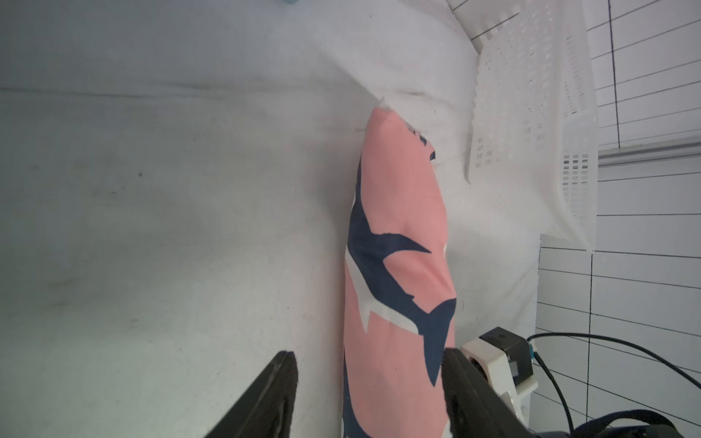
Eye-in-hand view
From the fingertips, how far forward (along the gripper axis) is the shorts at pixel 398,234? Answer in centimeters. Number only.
7.3
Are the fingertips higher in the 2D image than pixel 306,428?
yes
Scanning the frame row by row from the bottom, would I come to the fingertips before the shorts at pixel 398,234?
yes
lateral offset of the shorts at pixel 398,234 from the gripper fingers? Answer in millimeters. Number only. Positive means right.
+27
